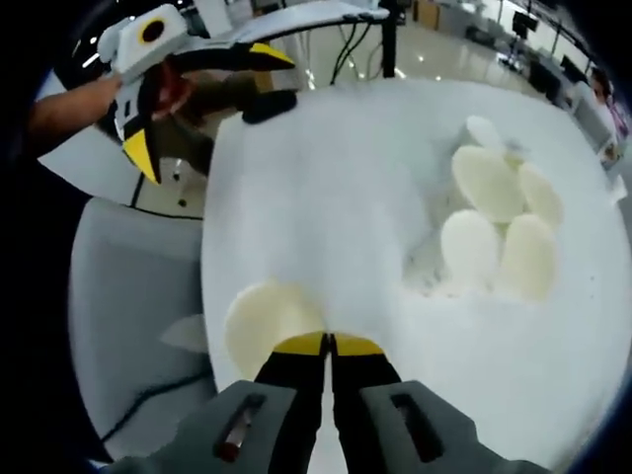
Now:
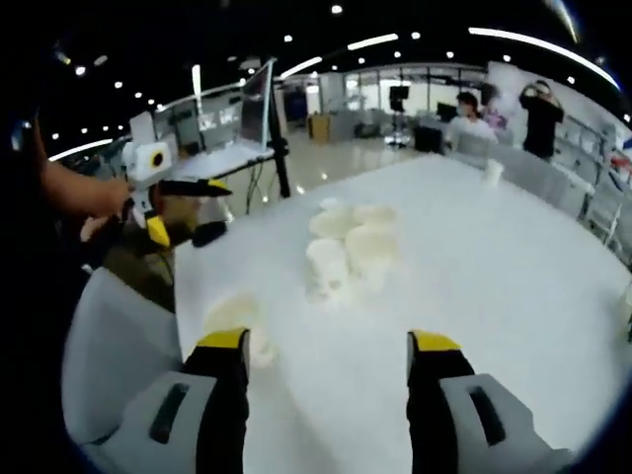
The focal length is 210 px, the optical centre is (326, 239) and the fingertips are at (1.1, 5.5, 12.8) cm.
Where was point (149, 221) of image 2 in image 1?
[128, 141]
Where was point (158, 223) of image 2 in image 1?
[140, 142]
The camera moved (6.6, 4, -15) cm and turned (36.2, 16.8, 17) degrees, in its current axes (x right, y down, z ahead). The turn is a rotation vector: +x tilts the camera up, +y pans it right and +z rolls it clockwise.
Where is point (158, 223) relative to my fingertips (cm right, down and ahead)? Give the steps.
In image 1: (140, 142)
Lens distortion: large, but it has little effect on this depth
With the camera's turn undone = (140, 142) rotated by (-36.2, -16.8, -17) degrees = (-20, 365)
Disparity in x = -20 - 158 = -178 px
Pixels from centre = -20 - 326 = -346 px
Depth = (focal length · move right - pixels from centre · move ahead) / disparity = (210 · 6.6 - (-346) · (-15)) / (-178) = (1386 - 5190) / (-178) = -3804 / (-178) = 21.4 cm
Right of the camera ≈ -22.5 cm
Down from the camera ≈ -2.2 cm
From the fingertips = (right, down, depth) - fingertips = (-22.5, -2.2, 21.4) - (1.1, 5.5, 12.8) = (-23.6, -7.7, 8.6) cm
Between the fingers? no
